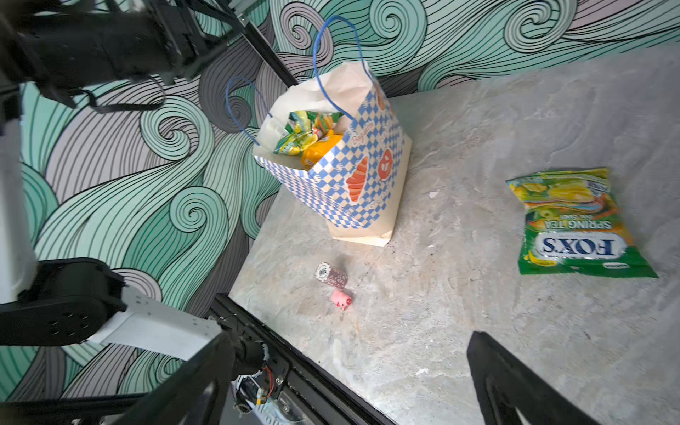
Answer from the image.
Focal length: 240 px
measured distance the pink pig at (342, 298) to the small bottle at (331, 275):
5.0 cm
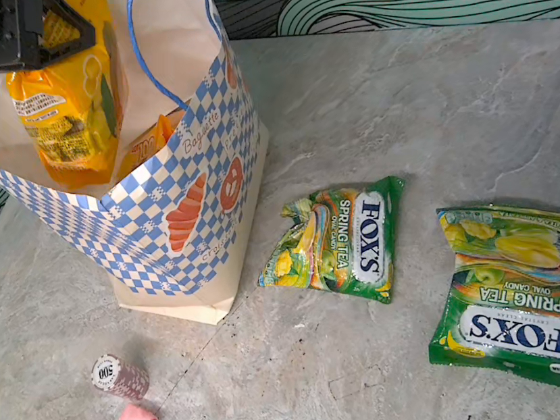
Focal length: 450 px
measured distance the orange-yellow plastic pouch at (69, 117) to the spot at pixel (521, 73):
52.1 cm
